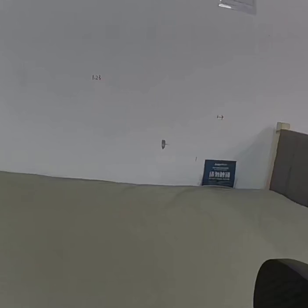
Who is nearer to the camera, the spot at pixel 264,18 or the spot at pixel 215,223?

Should be the spot at pixel 215,223.

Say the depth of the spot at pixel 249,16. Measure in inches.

Close to 43.8 in.

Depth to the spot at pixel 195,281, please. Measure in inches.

Roughly 20.0 in.

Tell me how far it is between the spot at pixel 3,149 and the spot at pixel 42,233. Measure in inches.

Best guess: 26.5 in.

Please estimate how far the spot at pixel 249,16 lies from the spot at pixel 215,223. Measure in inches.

roughly 40.4 in

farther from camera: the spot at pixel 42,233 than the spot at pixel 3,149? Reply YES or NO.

NO

